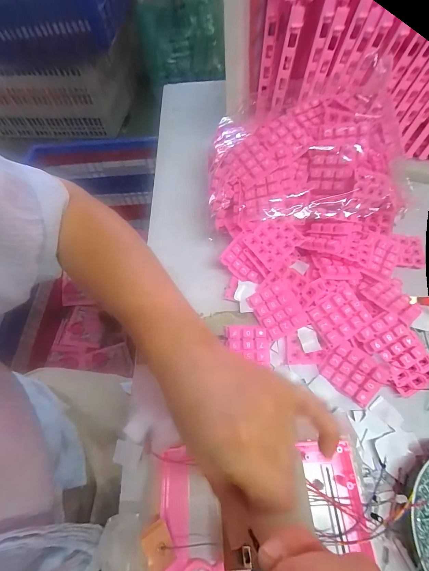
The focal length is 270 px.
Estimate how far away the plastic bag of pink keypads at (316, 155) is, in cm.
35.7
